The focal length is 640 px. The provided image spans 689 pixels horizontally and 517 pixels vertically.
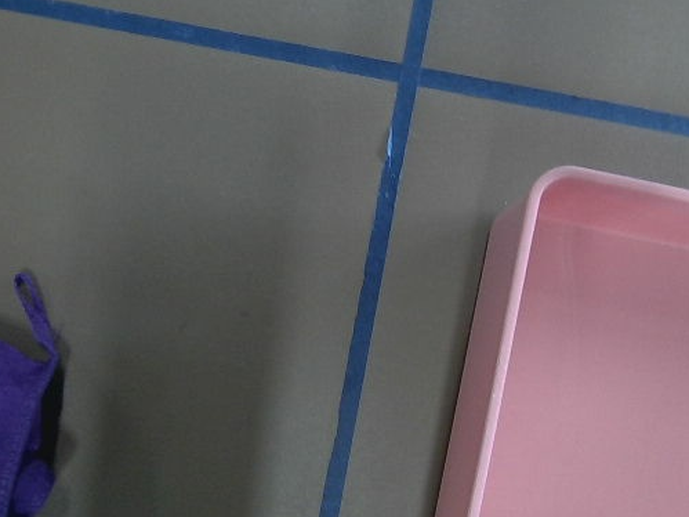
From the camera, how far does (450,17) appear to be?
333 mm

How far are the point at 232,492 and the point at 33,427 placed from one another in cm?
10.4

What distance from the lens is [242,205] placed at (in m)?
0.338

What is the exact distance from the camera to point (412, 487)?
0.340 metres

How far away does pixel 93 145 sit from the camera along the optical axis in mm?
339

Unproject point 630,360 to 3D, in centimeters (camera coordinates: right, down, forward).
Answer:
(15.0, 5.3, 33.1)

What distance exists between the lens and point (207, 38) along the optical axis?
33.6 cm

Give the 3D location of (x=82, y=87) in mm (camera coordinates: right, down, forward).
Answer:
(-138, -90, 338)

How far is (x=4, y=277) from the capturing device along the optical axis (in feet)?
1.121

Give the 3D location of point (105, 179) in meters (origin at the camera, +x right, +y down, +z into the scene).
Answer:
(-0.126, -0.042, 0.339)

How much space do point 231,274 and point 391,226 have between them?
8.8 cm

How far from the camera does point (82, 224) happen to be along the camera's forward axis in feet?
1.117

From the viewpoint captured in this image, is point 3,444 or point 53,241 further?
point 53,241

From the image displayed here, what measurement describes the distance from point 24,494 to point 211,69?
22.9cm

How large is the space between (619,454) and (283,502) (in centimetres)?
17.8

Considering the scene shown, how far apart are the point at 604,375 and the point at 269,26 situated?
0.833ft

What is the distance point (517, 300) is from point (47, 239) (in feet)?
0.806

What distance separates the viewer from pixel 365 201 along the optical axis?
337 millimetres

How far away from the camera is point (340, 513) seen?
13.45 inches

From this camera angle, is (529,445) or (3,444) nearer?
(3,444)
